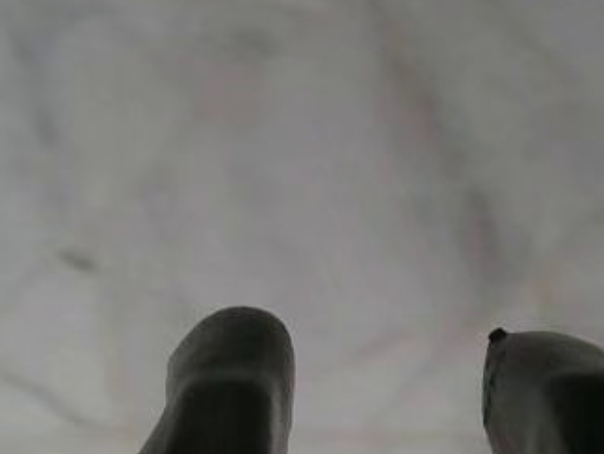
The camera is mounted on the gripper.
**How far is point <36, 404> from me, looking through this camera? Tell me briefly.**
Roughly 30.4 inches.

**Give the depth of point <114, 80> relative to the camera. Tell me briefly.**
Approximately 32.1 inches.

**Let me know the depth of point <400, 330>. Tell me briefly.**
Somewhere near 27.7 inches.

